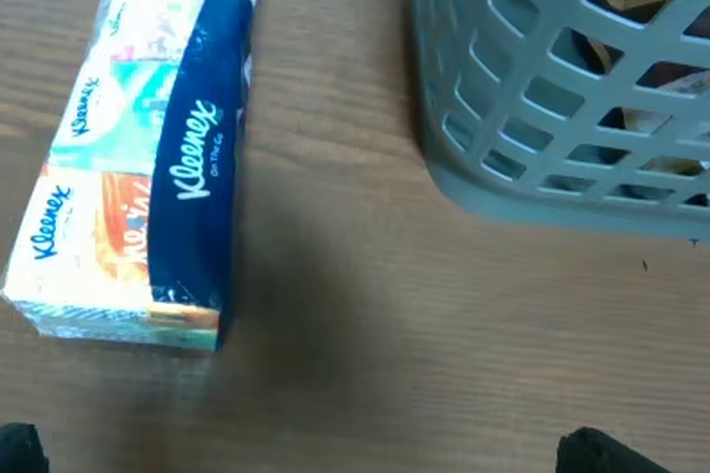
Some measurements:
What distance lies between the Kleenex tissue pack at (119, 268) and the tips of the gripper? 12.6 cm
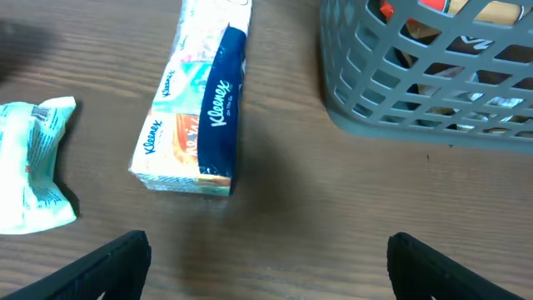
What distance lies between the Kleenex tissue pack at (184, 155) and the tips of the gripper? 12.7 cm
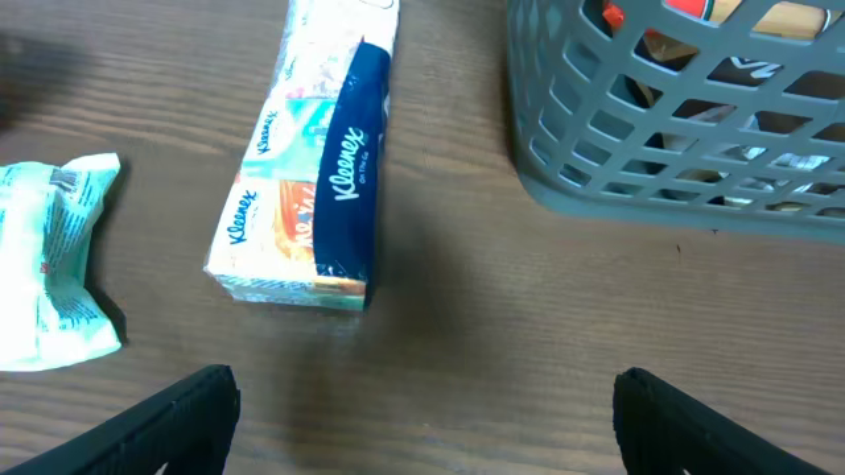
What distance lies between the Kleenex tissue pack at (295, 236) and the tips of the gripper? 12.9 cm
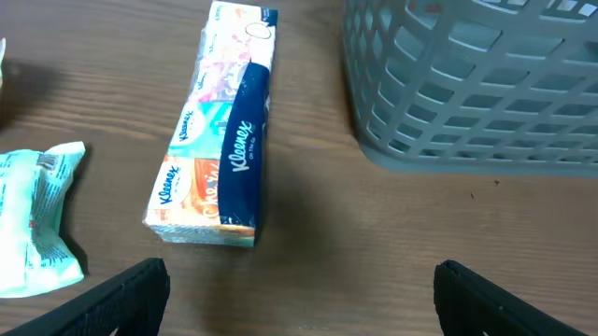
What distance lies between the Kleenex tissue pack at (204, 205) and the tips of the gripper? 13.0 cm
